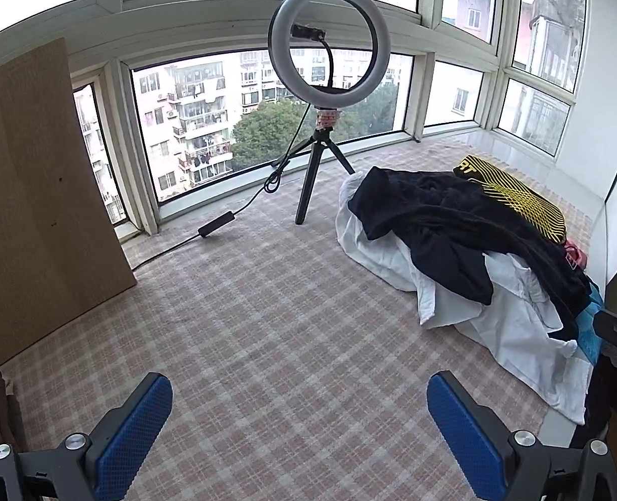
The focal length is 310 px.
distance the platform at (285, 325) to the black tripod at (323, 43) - 51.0 cm.
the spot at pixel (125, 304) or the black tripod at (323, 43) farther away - The black tripod at (323, 43).
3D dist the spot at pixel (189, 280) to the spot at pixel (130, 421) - 41.6 cm.
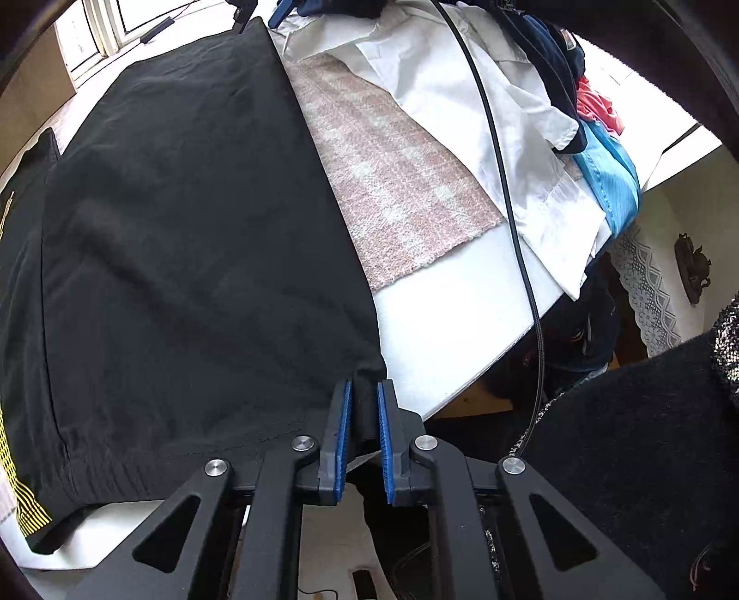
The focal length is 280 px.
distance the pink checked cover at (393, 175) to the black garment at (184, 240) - 12.4 cm.
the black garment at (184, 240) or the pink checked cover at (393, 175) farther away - The pink checked cover.
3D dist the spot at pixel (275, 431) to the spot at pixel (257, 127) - 17.7 cm.
